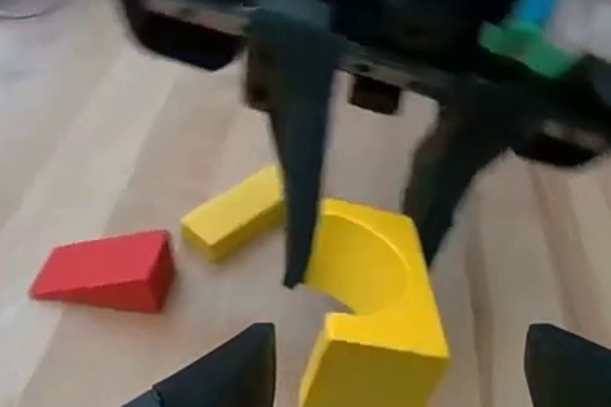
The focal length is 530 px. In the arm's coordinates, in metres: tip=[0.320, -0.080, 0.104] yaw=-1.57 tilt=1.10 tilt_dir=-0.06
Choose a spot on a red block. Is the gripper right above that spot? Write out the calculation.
Red block: at (111, 273)
Where the gripper would land: (386, 395)
Error right in the picture ≈ -0.104 m
Error up in the picture ≈ 0.089 m
Picture right, in the arm's axes = (cos(yaw), sin(yaw)) = (cos(-1.57), sin(-1.57)) = (0.001, -1.000)
Picture up, in the arm's axes = (-sin(yaw), cos(yaw)) = (1.000, 0.001)
Move = error right × picture right + error up × picture up = -0.104 × (0.001, -1.000) + 0.089 × (1.000, 0.001) = (0.089, 0.104) m
New position = tip + move = (0.320, -0.080) + (0.089, 0.104) = (0.409, 0.024) m
Length of the move = √(0.089² + 0.104²) = 0.137 m
Lined up (within 0.02 m)? 0.137 ≥ 0.02, so no
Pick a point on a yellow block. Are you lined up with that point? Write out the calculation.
Yellow block: at (376, 365)
Where the gripper would land: (386, 395)
Error right in the picture ≈ -0.003 m
Error up in the picture ≈ 0.004 m
Picture right, in the arm's axes = (cos(yaw), sin(yaw)) = (cos(-1.57), sin(-1.57)) = (0.001, -1.000)
Picture up, in the arm's axes = (-sin(yaw), cos(yaw)) = (1.000, 0.001)
Move = error right × picture right + error up × picture up = -0.003 × (0.001, -1.000) + 0.004 × (1.000, 0.001) = (0.004, 0.003) m
New position = tip + move = (0.320, -0.080) + (0.004, 0.003) = (0.324, -0.077) m
Length of the move = √(0.004² + 0.003²) = 0.005 m
Lined up (within 0.02 m)? 0.005 < 0.02, so yes
